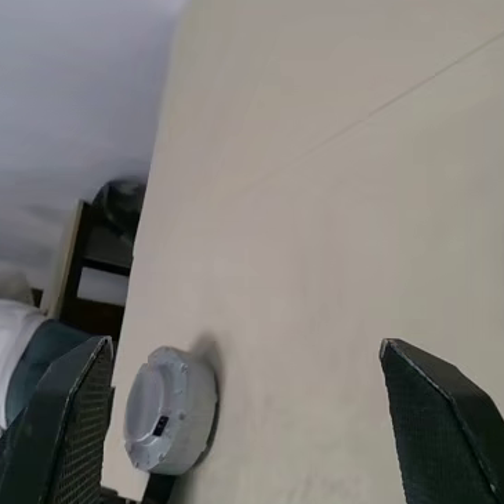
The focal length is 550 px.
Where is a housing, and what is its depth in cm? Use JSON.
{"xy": [166, 412], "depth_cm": 36.7}
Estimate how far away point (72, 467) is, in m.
0.07
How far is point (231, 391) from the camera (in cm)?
35.2
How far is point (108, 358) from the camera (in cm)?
10.4
